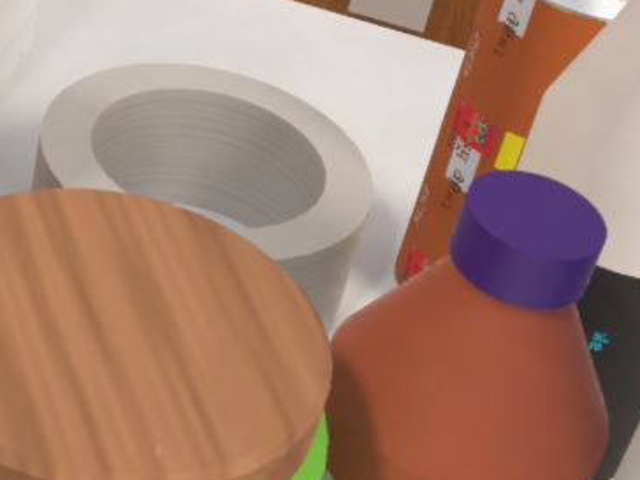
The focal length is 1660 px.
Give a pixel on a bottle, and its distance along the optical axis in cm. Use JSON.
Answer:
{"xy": [450, 454], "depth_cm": 33.7}

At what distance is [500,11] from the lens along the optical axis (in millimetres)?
503

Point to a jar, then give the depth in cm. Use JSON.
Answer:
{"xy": [72, 452], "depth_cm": 26.3}

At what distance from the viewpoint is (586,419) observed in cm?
34.9

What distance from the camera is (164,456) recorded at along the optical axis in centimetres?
26.7

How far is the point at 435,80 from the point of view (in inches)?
27.63

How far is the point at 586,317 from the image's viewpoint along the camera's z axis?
419 mm

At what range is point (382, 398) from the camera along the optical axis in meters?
0.343

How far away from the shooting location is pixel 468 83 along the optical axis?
0.522 metres

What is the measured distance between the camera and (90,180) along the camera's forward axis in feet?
1.654
